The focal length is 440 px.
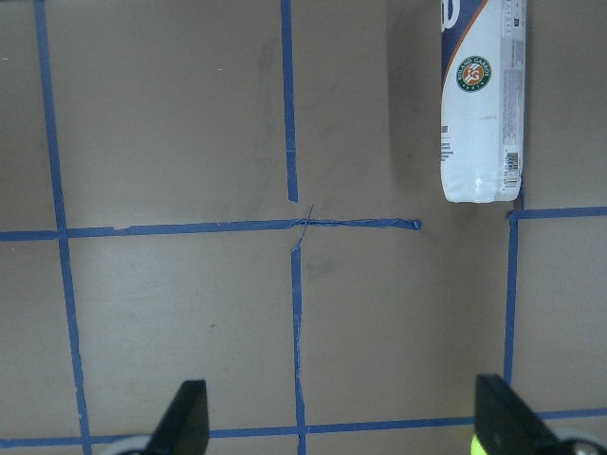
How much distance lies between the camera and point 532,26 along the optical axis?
447mm

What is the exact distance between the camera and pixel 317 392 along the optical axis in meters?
0.499

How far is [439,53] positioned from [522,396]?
39.5 cm

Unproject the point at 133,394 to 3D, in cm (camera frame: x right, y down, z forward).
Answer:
(-19.2, 18.6, 49.2)

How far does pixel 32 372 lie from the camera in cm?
48.4

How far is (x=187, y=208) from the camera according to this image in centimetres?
46.3

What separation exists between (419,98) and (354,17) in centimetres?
10.4

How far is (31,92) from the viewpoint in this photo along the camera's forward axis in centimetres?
44.0

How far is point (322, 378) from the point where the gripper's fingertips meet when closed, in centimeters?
35.4

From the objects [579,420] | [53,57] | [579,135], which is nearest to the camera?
[53,57]

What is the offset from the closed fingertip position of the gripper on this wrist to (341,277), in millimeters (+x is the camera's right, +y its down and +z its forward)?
(28, -5, 319)

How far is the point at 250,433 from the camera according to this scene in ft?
1.653

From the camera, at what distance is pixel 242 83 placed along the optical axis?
1.462 feet

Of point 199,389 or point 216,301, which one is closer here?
point 199,389

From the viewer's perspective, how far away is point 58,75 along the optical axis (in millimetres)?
438

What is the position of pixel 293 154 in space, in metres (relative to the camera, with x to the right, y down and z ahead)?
(-0.012, -0.078, 0.458)

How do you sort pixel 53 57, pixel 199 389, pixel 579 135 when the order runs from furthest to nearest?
pixel 579 135 → pixel 53 57 → pixel 199 389

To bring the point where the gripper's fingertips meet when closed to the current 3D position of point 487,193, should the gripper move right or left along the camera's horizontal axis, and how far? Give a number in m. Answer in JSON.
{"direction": "right", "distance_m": 0.155}

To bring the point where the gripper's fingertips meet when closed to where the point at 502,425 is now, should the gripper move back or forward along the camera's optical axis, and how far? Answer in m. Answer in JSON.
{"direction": "back", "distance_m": 0.035}

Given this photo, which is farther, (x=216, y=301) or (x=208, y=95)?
(x=216, y=301)

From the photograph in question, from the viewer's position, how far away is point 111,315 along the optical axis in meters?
0.477

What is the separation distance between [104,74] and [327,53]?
224mm

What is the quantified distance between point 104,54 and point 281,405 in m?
0.417

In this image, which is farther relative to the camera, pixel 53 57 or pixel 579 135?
pixel 579 135

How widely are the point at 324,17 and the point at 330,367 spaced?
371 millimetres

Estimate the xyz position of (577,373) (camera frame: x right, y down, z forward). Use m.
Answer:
(0.314, 0.166, 0.506)

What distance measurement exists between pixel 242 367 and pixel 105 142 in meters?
0.280
